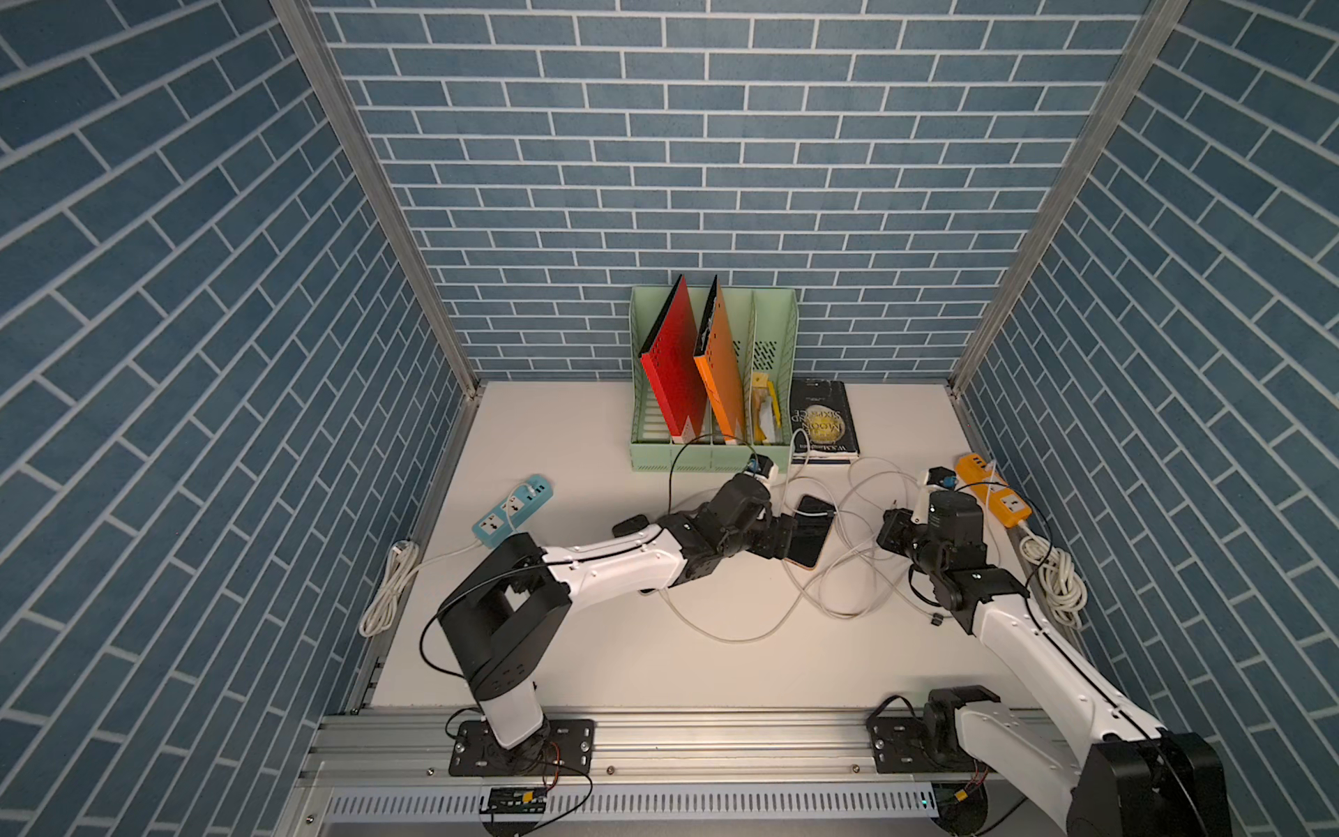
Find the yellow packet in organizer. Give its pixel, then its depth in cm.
(766, 412), 111.8 cm
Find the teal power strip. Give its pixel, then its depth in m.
(493, 526), 0.955 m
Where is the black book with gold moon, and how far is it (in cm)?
(819, 409), 115.1 cm
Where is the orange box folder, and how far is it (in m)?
(716, 359), 0.893 m
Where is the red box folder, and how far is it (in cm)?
(671, 362), 86.0 cm
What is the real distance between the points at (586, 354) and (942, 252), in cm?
79.3
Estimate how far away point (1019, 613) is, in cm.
56.1
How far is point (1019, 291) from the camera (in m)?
1.056
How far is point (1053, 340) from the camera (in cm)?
95.8
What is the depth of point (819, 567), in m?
0.931
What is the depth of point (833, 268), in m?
1.034
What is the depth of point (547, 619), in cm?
44.5
